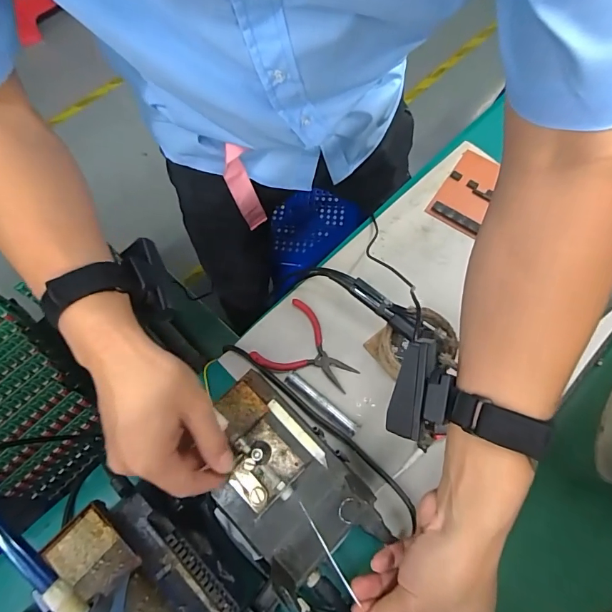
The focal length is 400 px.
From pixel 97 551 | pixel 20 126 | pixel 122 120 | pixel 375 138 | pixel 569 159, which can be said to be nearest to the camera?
pixel 569 159

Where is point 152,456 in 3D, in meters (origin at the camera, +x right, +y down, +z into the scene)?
(-0.105, 0.103, 0.276)

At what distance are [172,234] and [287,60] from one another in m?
1.262

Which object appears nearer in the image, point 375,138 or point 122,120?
point 375,138

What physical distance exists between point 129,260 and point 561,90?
0.313 metres

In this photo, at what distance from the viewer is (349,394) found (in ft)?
1.603

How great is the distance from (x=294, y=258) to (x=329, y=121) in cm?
48.9

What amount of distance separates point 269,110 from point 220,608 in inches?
17.76

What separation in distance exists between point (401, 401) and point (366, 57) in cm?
30.2

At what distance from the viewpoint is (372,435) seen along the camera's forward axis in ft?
1.533

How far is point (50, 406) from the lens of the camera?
625 mm

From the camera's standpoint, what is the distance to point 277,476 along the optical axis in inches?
15.11

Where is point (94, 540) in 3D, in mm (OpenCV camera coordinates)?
(-183, 203, 349)

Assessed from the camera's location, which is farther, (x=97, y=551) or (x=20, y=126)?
(x=97, y=551)

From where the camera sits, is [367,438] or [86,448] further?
[86,448]

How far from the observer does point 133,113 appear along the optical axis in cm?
145.5

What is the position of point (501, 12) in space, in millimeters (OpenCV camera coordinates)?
(113, -170, 234)

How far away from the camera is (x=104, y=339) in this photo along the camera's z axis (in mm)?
286

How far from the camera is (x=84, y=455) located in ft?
2.180

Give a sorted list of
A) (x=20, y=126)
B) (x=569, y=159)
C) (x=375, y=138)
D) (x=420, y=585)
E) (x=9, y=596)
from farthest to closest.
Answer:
(x=375, y=138) → (x=9, y=596) → (x=20, y=126) → (x=420, y=585) → (x=569, y=159)

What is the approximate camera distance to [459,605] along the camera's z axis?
0.253 meters

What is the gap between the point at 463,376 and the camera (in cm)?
27.9
